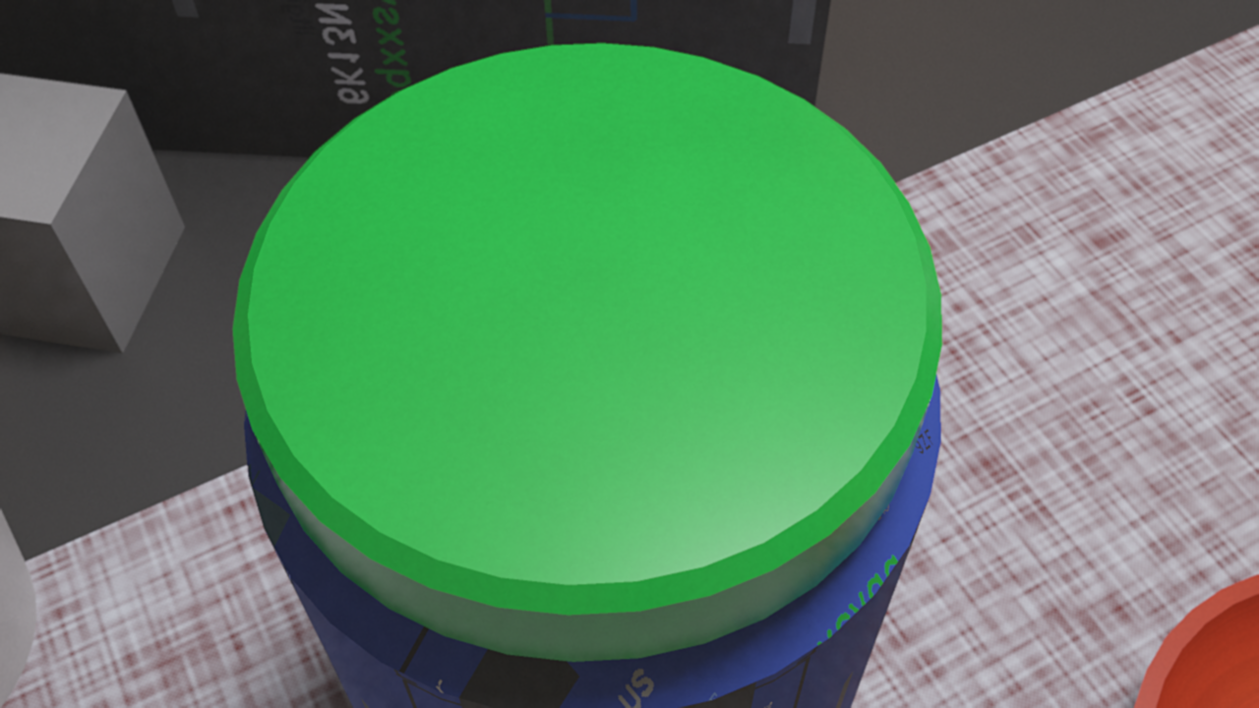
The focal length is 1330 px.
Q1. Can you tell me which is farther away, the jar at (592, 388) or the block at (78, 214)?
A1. block

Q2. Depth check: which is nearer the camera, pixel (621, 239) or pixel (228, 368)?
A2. pixel (621, 239)

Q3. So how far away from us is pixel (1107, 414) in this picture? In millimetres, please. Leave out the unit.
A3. 265

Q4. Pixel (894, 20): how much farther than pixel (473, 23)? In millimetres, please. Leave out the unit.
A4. 63

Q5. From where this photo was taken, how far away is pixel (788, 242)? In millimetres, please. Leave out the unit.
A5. 141

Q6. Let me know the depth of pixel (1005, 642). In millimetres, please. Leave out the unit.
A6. 238

